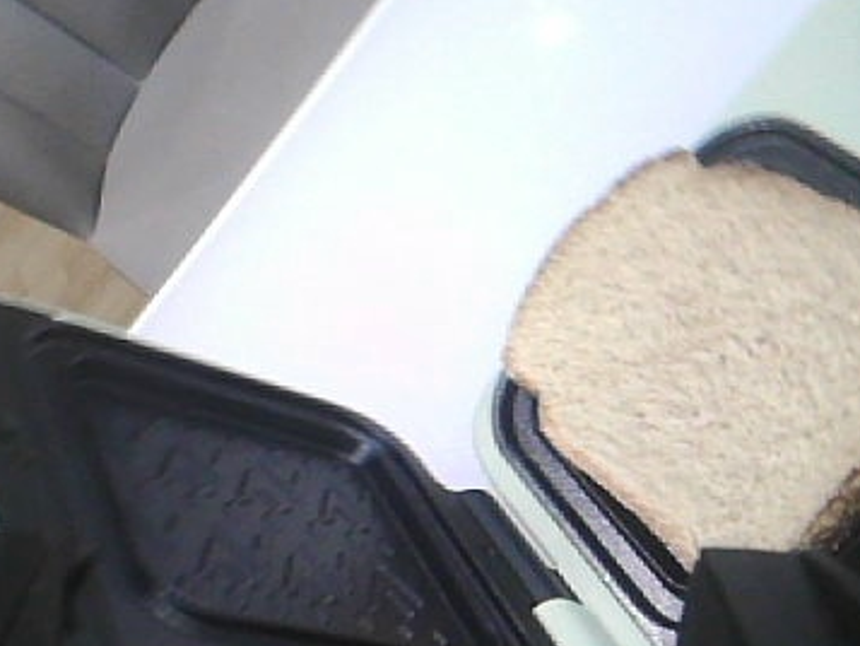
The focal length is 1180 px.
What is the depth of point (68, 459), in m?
0.263
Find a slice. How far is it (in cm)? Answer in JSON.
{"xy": [738, 343], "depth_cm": 32.8}
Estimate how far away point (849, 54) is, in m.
0.353
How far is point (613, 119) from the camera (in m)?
0.498
